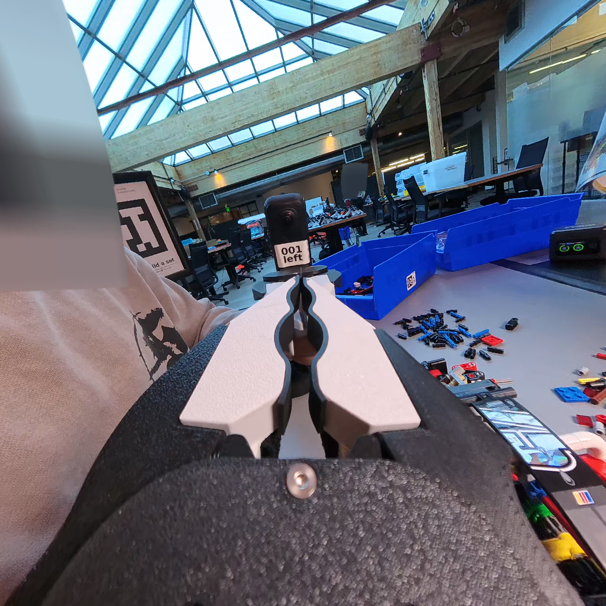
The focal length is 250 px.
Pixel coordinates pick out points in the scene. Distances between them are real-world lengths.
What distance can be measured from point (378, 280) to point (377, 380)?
384 mm

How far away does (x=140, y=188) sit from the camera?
0.707m

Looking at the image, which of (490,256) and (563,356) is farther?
(490,256)

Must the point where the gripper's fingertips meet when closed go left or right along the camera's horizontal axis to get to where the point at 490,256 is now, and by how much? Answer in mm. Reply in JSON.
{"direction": "right", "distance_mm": 431}

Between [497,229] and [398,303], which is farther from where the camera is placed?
[497,229]

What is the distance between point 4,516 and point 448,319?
0.494 meters

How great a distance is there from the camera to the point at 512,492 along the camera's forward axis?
0.052 m

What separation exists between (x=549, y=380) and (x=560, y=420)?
0.053m

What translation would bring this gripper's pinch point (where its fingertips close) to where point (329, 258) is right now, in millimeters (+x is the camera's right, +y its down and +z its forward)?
(67, -99, 494)

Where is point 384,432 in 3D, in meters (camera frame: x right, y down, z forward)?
(0.020, 0.032, 0.062)

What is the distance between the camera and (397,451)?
0.191 ft

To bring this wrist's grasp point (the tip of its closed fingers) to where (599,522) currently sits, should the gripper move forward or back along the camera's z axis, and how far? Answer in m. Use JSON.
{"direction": "back", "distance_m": 0.049}

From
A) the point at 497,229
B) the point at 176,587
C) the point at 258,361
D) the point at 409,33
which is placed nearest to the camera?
the point at 176,587

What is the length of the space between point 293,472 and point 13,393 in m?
0.253

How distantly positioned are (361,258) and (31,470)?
702 mm

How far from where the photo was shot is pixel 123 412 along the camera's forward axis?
24.2 centimetres

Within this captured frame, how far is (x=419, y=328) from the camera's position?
1.290 feet

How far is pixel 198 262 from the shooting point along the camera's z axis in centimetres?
361.6

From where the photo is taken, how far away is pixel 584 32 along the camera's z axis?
3.616 meters

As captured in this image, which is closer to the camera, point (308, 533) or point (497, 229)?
point (308, 533)

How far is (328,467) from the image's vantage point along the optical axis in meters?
0.052

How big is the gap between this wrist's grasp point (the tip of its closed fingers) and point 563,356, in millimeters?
311

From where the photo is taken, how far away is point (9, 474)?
0.529 ft

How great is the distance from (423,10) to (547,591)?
6.521m

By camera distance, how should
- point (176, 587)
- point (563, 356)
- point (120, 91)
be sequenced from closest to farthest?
1. point (176, 587)
2. point (563, 356)
3. point (120, 91)

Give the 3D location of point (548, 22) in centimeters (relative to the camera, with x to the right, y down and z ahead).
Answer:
(344.5, -394.1, 356.9)

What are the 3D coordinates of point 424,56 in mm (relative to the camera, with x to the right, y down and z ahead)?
(2047, -4140, 4278)
